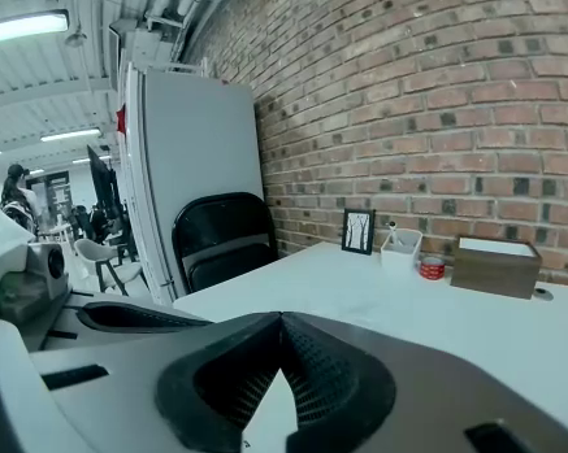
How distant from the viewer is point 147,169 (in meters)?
0.59

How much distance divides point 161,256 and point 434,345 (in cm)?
81.2

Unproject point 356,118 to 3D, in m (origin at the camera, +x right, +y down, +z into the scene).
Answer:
(0.240, -0.355, 0.573)

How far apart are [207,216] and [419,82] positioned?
81.5 cm

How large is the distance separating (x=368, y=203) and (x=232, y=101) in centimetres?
71.0

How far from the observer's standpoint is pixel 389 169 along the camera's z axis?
542 mm

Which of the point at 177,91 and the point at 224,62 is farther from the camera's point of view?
the point at 224,62

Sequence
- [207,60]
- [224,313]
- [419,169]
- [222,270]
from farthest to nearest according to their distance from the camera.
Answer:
[207,60], [222,270], [419,169], [224,313]

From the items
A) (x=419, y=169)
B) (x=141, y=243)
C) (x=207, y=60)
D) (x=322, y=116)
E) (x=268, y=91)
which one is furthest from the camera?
(x=207, y=60)

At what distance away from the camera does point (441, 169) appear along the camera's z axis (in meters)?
0.43

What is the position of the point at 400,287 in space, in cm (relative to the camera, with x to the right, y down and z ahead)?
(27.5, 14.6, 41.2)

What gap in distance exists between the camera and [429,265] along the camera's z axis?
0.41 metres

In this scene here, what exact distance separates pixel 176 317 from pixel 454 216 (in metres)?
0.62

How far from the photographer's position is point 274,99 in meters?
0.82

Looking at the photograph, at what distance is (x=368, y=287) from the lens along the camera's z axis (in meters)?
0.44

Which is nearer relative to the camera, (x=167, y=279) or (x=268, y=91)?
(x=167, y=279)

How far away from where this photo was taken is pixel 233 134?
789mm

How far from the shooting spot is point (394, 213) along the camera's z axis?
0.56 m

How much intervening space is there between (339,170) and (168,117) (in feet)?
2.18

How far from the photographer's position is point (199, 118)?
0.69 m

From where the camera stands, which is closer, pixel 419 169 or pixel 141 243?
pixel 419 169

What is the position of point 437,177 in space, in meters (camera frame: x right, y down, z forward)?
(0.417, -0.132, 0.443)

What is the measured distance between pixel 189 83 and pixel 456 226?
1.04 meters
